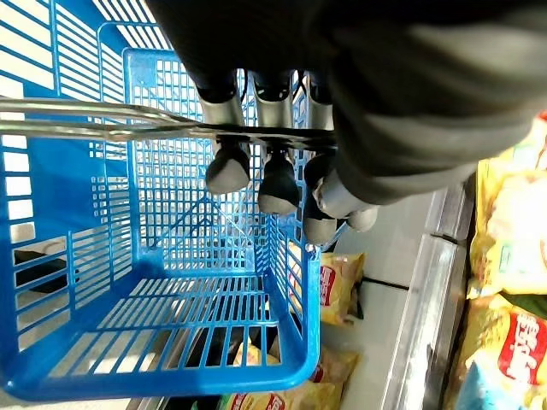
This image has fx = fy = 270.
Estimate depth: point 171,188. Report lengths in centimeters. 42.2 cm from the camera.
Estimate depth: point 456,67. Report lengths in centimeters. 4.2 cm from the camera.
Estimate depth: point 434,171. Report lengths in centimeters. 6.4 cm from the camera.
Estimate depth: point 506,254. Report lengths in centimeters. 39.4 cm from the camera.
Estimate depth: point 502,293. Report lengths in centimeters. 40.9 cm from the camera.
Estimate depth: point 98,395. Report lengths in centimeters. 20.1 cm from the camera.
